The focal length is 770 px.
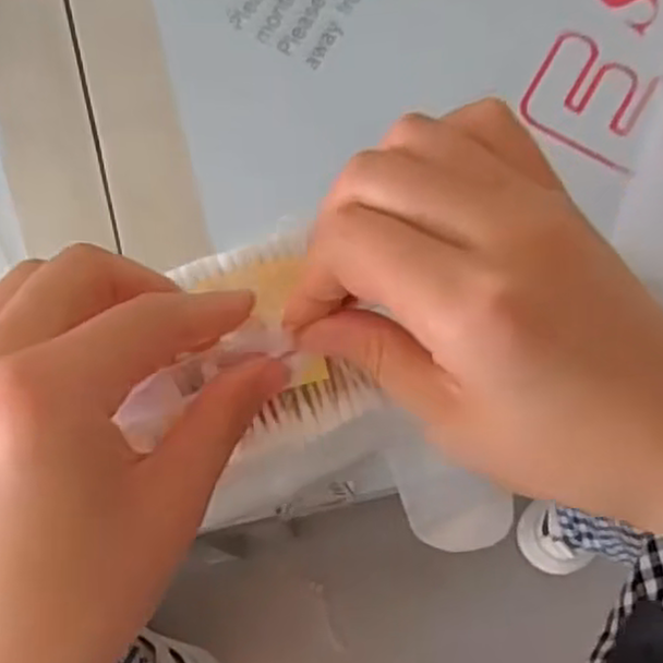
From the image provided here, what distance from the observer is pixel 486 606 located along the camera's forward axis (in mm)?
837

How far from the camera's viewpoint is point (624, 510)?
8.07 inches

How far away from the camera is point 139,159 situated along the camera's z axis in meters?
0.512

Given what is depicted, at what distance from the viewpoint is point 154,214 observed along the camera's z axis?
1.636ft

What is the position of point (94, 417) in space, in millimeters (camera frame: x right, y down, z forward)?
(-56, 21, 178)

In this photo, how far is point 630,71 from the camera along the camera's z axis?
52.5 centimetres

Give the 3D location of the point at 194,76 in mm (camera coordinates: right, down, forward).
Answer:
(-89, -156, 530)

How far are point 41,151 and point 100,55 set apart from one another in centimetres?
7.5

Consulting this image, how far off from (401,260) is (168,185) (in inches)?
13.32

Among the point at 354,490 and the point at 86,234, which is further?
the point at 86,234

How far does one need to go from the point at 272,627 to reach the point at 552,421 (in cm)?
73.4

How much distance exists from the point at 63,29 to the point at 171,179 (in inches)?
5.12

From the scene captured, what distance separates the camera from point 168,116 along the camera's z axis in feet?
1.711

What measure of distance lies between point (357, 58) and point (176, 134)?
0.125 meters

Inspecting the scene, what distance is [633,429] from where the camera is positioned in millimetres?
191

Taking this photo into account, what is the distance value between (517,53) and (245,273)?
0.339 m

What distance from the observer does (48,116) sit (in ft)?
1.717

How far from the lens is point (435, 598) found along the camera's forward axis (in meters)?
0.851

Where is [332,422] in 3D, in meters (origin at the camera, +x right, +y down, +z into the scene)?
(0.000, 0.031, 0.248)
